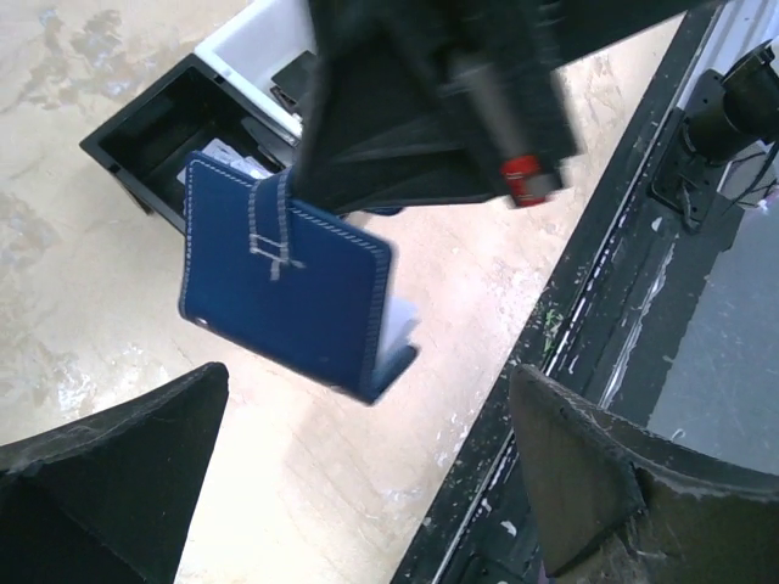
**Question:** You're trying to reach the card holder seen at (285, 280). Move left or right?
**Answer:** left

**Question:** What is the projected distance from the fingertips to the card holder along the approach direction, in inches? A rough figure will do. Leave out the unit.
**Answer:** 2

